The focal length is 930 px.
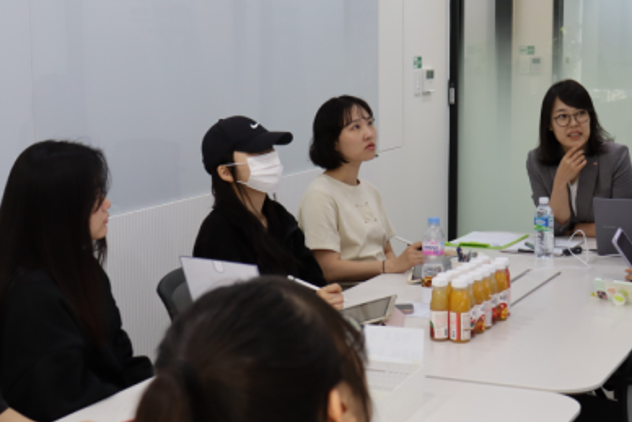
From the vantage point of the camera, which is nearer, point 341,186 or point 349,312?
point 349,312

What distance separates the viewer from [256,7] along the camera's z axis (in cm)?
469

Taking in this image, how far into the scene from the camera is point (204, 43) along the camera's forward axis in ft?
14.2

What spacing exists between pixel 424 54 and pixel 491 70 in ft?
2.10

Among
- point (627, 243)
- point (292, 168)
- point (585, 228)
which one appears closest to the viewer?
point (627, 243)

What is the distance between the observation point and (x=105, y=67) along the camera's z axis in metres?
3.74

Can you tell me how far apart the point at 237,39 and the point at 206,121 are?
49cm

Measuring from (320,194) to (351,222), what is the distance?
18 cm

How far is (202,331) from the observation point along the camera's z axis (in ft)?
3.21

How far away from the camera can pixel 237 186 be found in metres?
3.26

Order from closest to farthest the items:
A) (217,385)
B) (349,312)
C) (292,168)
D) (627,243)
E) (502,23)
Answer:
(217,385) → (349,312) → (627,243) → (292,168) → (502,23)

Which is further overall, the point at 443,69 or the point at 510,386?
the point at 443,69

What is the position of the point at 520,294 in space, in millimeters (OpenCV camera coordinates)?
(716, 291, 3221)

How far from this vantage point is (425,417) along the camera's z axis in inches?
81.2

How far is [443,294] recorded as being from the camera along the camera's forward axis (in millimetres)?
2662

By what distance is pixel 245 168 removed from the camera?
322 centimetres

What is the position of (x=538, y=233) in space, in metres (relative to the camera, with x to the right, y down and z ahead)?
(0.92, 0.09, 3.82)

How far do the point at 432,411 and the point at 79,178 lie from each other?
1026 millimetres

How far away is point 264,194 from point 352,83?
239 centimetres

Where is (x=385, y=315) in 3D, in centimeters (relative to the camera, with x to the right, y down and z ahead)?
(21, 32, 280)

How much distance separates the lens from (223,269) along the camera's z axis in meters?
2.48

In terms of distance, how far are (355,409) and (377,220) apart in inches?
115

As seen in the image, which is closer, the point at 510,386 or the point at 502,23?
the point at 510,386
